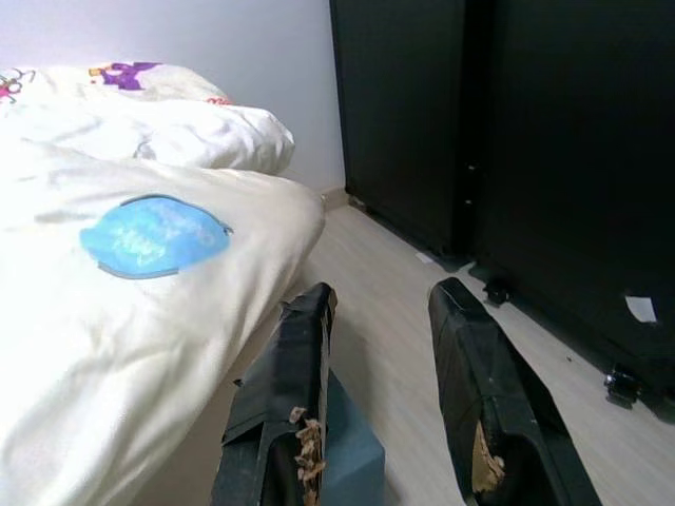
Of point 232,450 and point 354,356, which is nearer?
point 232,450

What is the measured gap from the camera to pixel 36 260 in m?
0.273

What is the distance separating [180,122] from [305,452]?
1.447 ft

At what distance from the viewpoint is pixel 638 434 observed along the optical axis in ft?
2.187

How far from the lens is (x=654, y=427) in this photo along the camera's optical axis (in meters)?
0.675

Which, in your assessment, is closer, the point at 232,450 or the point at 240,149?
the point at 232,450

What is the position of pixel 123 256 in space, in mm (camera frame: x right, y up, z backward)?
(-143, -6, -287)

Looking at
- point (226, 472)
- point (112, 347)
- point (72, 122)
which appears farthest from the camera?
point (72, 122)

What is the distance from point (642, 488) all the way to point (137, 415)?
0.696 meters

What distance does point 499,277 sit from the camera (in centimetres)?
89.7

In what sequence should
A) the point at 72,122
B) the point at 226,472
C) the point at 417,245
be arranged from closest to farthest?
the point at 226,472, the point at 72,122, the point at 417,245

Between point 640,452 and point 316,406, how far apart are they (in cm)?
78.9

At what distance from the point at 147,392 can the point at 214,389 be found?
4.0 cm

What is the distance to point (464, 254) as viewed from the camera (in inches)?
38.34

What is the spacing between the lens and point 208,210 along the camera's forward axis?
35.6cm

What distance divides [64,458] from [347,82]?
1006 millimetres

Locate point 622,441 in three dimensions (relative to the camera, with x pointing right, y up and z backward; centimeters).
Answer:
(43.6, -29.8, -66.1)

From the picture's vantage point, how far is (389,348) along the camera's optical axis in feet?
2.815

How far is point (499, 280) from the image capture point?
902mm

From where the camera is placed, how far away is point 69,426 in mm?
216

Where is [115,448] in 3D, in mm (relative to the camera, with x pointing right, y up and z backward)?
(-115, -103, -220)

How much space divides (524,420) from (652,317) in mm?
694

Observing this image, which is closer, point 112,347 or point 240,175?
point 112,347
